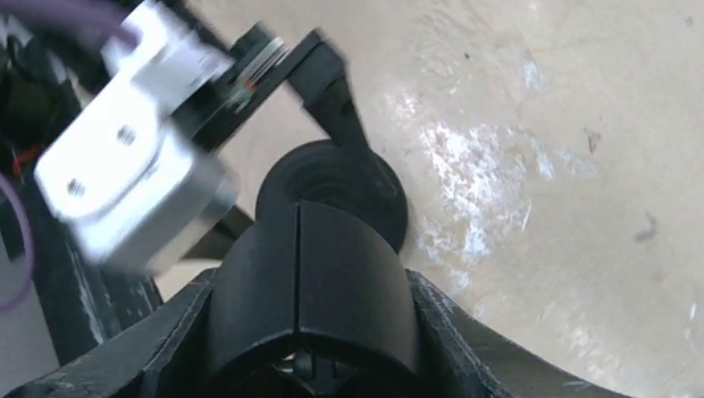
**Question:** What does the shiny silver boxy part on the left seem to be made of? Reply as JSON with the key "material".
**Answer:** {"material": "metal"}

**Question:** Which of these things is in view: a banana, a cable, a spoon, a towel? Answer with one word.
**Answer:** Cable

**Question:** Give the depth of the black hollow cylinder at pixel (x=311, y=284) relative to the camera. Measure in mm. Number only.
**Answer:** 97

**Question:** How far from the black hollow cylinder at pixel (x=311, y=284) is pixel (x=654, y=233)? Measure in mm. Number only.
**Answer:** 349

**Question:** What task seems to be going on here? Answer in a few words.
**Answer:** Gripping a round black object

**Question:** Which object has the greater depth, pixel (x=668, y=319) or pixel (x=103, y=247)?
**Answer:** pixel (x=668, y=319)

